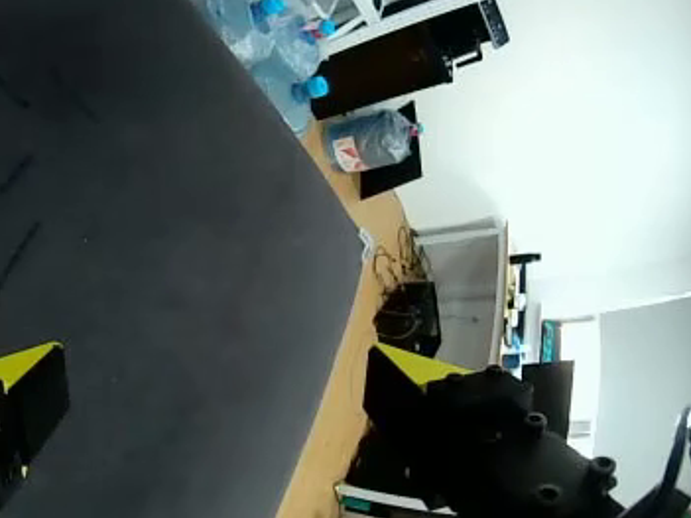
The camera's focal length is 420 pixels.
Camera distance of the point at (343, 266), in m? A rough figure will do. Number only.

0.55

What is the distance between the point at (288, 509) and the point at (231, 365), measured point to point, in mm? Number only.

1420

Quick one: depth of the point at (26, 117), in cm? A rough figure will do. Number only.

20

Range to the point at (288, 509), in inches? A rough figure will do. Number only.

57

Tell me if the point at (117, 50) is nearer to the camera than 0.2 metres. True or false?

False

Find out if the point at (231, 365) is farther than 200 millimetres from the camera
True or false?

True

